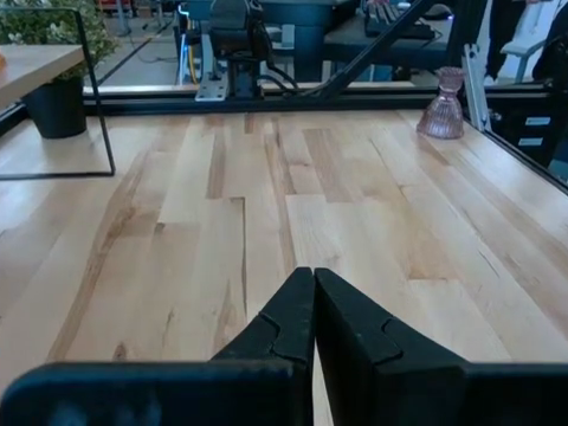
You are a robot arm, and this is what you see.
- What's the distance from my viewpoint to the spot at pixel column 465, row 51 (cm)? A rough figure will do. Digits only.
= 59
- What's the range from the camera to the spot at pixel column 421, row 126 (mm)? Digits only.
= 589
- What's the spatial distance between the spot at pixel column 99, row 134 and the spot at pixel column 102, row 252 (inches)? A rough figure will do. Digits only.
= 12
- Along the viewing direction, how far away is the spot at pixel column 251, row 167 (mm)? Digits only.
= 482
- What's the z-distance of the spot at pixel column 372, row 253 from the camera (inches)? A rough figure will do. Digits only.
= 14
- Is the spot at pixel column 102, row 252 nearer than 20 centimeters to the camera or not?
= No.
